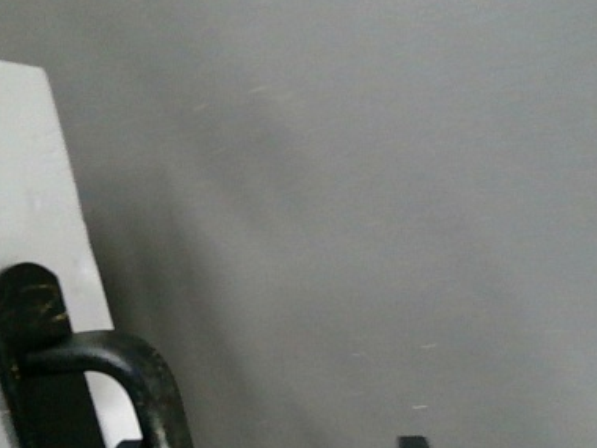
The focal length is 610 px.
Depth estimate for the point at (242, 224), please. (in meters) Just the number.
Answer:
0.305
Please tell me the depth of the point at (511, 62) as seen from the camera. (in meters) Just the number.
Answer:
0.251
whether the point at (5, 428) is farther from the viewer than the point at (384, 195)
Answer:
no
Is the point at (107, 179) or the point at (525, 104) the nearer one?
Answer:
point at (525, 104)
